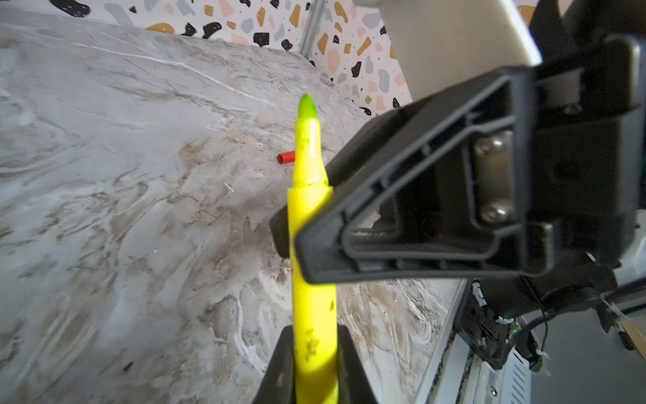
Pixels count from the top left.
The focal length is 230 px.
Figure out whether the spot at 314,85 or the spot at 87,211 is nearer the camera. the spot at 87,211
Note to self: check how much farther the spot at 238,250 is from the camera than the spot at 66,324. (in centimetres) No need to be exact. 9 cm
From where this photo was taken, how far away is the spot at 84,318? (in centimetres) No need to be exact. 17 cm
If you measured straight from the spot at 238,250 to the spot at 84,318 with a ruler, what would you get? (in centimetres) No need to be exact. 12 cm
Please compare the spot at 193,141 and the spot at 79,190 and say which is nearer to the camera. the spot at 79,190
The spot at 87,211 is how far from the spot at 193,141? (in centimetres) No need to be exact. 14 cm
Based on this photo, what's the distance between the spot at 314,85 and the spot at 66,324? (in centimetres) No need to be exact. 63 cm
